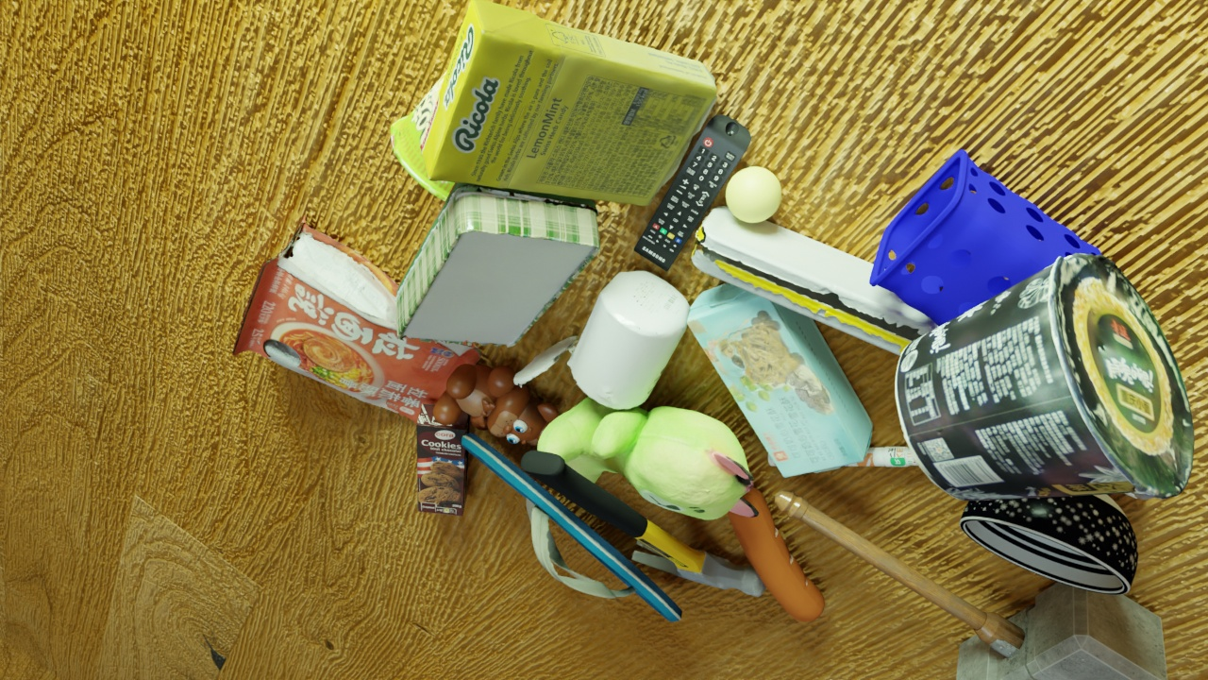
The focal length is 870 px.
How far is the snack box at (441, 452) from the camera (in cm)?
95.2
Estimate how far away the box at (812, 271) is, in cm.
62.8
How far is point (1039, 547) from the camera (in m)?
0.626
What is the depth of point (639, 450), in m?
0.721
